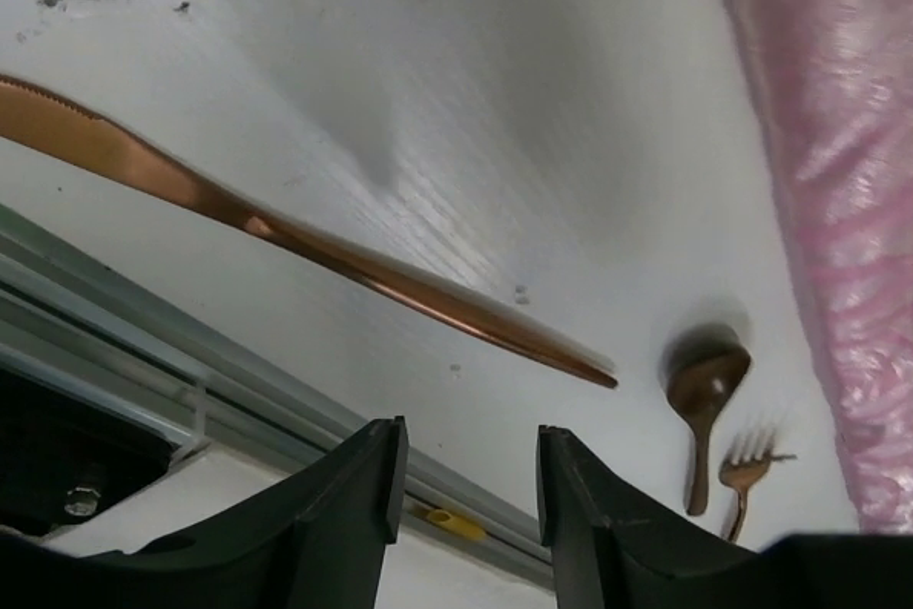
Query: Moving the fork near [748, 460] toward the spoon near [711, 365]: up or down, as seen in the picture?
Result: up
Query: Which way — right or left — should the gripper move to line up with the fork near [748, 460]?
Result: right
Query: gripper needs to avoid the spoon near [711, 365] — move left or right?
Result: left
